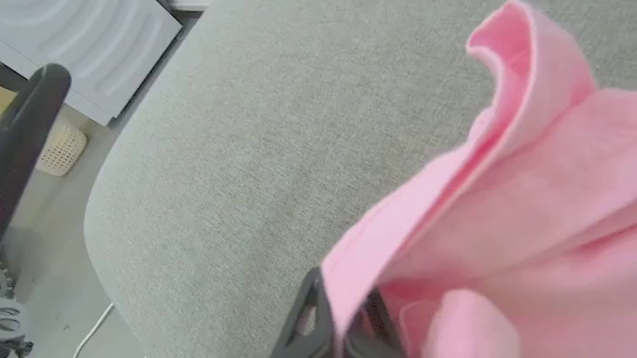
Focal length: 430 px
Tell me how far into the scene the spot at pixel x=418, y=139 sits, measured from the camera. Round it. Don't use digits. twenty-one centimetres
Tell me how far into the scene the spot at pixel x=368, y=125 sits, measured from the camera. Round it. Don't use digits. twenty-four centimetres
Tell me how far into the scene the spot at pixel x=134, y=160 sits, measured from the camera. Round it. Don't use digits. forty centimetres
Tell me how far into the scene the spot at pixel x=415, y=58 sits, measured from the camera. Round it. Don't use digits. twenty-four centimetres
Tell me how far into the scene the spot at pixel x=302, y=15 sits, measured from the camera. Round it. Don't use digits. thirty-four centimetres
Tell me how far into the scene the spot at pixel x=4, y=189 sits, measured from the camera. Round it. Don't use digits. seventeen centimetres
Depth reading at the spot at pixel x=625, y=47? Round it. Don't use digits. eighteen centimetres
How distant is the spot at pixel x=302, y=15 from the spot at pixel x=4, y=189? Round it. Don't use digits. twenty-four centimetres
